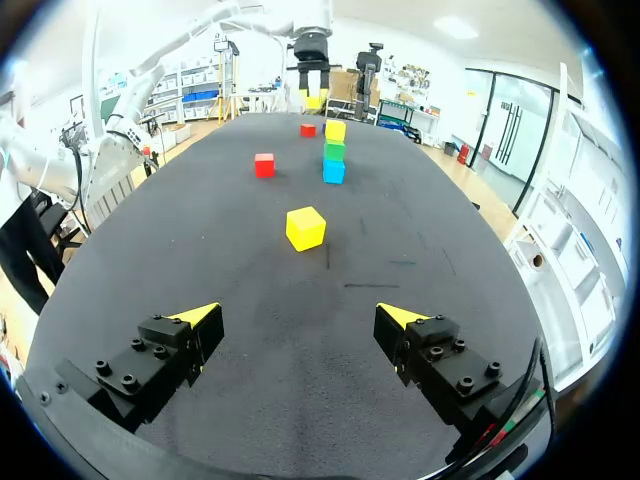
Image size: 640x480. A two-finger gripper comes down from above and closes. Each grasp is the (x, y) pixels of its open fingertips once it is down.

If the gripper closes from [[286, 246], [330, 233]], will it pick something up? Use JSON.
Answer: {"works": true}

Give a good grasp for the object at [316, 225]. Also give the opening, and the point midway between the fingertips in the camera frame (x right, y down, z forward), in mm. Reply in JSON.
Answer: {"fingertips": [[266, 231], [343, 237]], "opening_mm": 82, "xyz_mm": [-2, 2, 223]}

